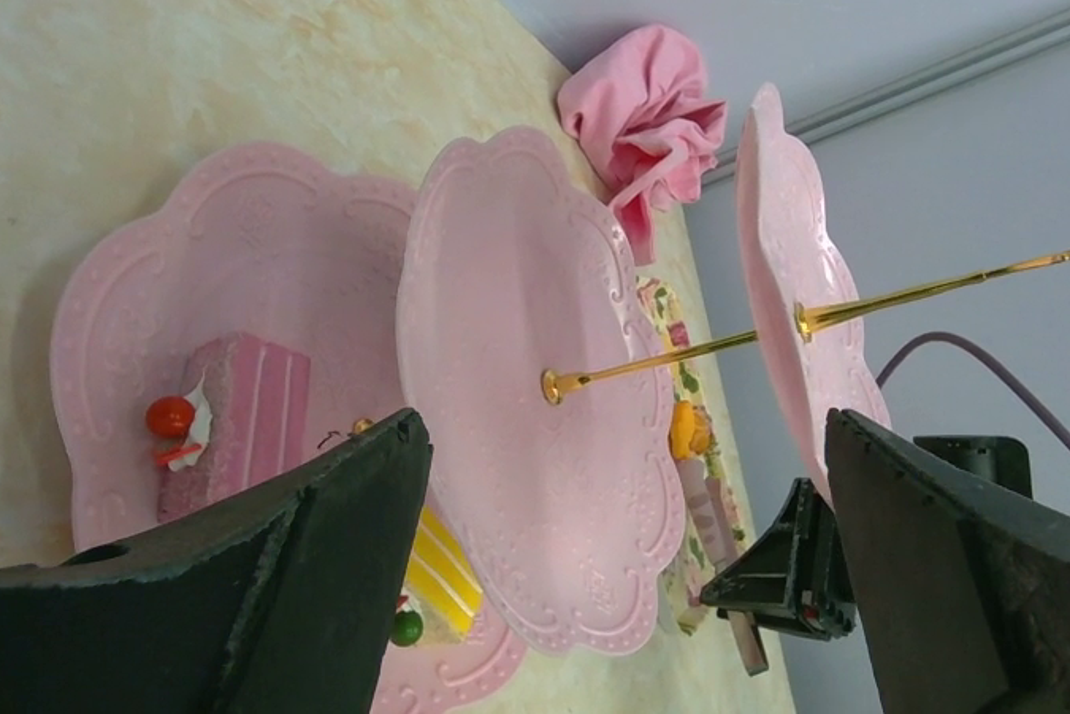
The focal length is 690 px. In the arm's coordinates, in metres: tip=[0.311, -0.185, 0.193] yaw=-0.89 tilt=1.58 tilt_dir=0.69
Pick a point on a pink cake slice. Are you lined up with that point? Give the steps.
Pink cake slice: pixel (251, 372)
Going straight down, the gripper lands at: (152, 579)
Error right in the image ≈ -0.013 m (measured parallel to the ground, though from here the point appears right of the landing spot)
Error up in the image ≈ 0.063 m
Image right, in the arm's axes = (cos(yaw), sin(yaw)) = (cos(-0.89), sin(-0.89)) = (0.629, -0.777)
Image up, in the arm's axes = (-sin(yaw), cos(yaw)) = (0.777, 0.629)
Move = error right · image right + error up · image up = -0.013 · (0.629, -0.777) + 0.063 · (0.777, 0.629) = (0.041, 0.050) m
New position = tip + move = (0.311, -0.185) + (0.041, 0.050) = (0.352, -0.135) m
Length of the move = √(0.041² + 0.050²) = 0.065 m
Lined up (within 0.02 m)? 0.065 ≥ 0.02, so no
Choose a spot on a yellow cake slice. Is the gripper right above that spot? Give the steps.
Yellow cake slice: pixel (443, 591)
Going straight down, the gripper lands at: (152, 579)
Error right in the image ≈ 0.103 m
Error up in the image ≈ 0.025 m
Image right, in the arm's axes = (cos(yaw), sin(yaw)) = (cos(-0.89), sin(-0.89)) = (0.629, -0.777)
Image up, in the arm's axes = (-sin(yaw), cos(yaw)) = (0.777, 0.629)
Move = error right · image right + error up · image up = 0.103 · (0.629, -0.777) + 0.025 · (0.777, 0.629) = (0.084, -0.064) m
New position = tip + move = (0.311, -0.185) + (0.084, -0.064) = (0.395, -0.249) m
Length of the move = √(0.084² + (-0.064)²) = 0.106 m
Lined up (within 0.02 m)? 0.106 ≥ 0.02, so no
